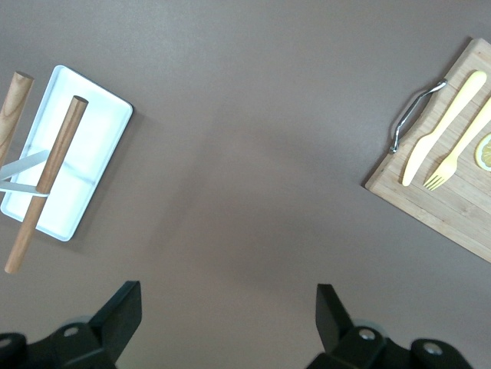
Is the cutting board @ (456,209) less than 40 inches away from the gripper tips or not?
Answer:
yes
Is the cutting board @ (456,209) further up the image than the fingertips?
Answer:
yes
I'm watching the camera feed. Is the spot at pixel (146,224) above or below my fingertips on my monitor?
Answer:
above
